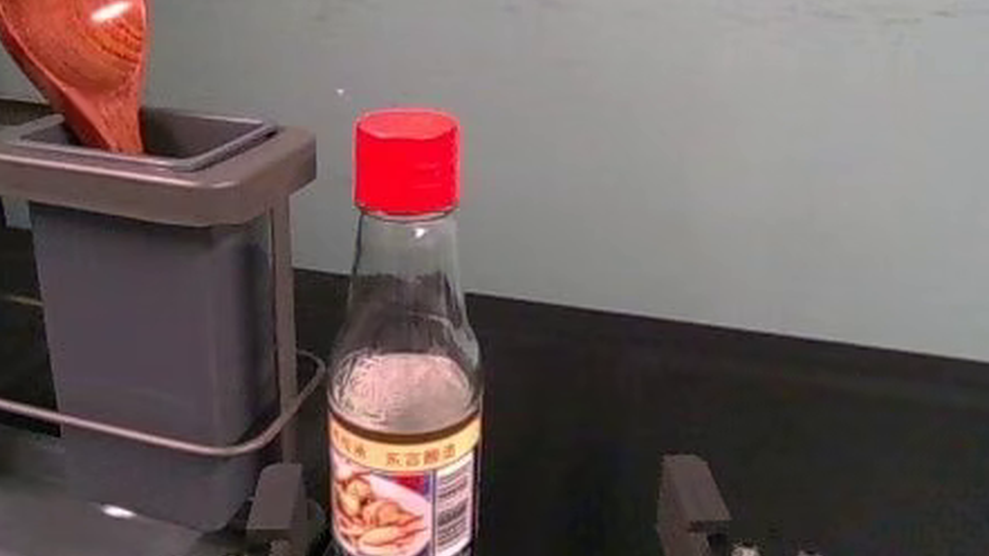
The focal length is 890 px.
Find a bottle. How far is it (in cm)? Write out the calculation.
Pixel: (404, 433)
Edges: (330, 378), (483, 378)
Size in pixels = 483 - 330 = 153 px
Actual size ≈ 4.4 cm
Depth = focal length * actual size / size in pixels = 890 * 4.4 / 153 = 25.6 cm
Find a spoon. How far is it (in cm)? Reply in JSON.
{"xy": [70, 12], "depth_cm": 26.9}
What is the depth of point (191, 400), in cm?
25.1
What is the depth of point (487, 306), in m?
0.52
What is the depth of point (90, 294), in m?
0.25
